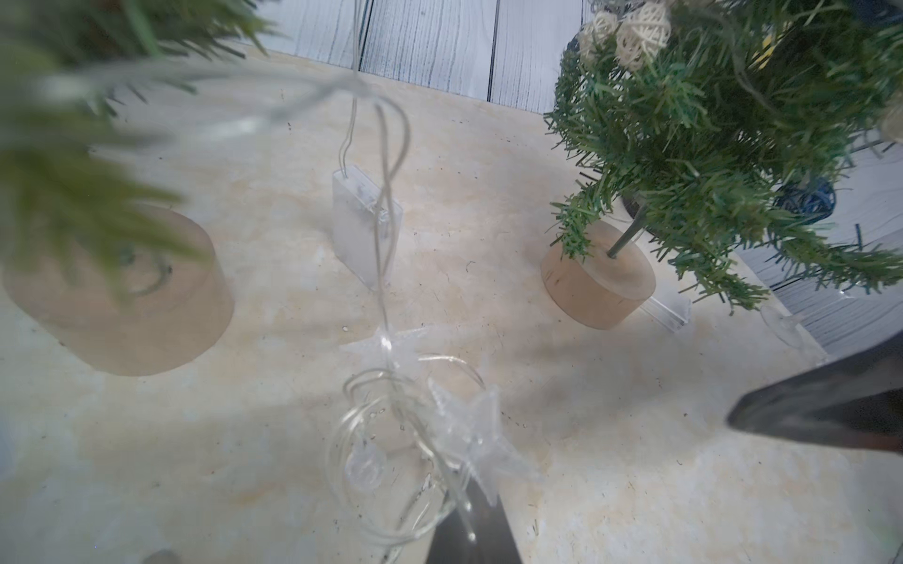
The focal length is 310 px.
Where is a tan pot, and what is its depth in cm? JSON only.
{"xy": [600, 286], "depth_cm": 28.8}
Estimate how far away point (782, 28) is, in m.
0.153
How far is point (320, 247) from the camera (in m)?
0.261
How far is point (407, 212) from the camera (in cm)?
32.2
